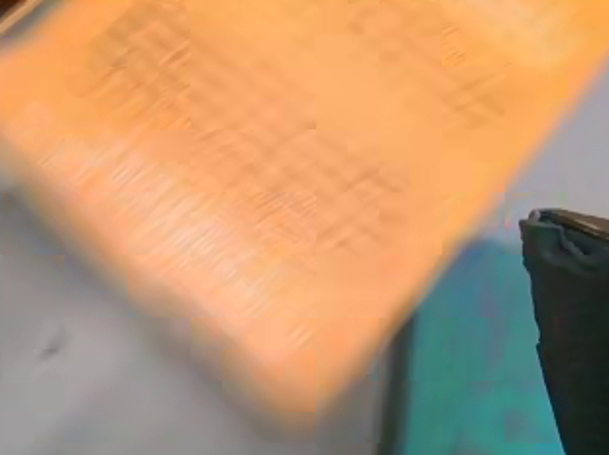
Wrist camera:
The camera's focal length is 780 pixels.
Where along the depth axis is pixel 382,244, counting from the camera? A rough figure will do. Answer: 9 inches, roughly.
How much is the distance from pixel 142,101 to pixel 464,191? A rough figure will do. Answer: ~4 inches
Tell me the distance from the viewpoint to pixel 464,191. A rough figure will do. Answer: I'd estimate 10 inches.
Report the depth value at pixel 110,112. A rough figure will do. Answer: Estimated at 9 inches.
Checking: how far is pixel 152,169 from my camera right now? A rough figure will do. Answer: Maybe 9 inches.
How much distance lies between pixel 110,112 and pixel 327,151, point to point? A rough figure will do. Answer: Roughly 3 inches in a straight line.
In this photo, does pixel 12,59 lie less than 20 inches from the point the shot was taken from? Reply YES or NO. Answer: YES
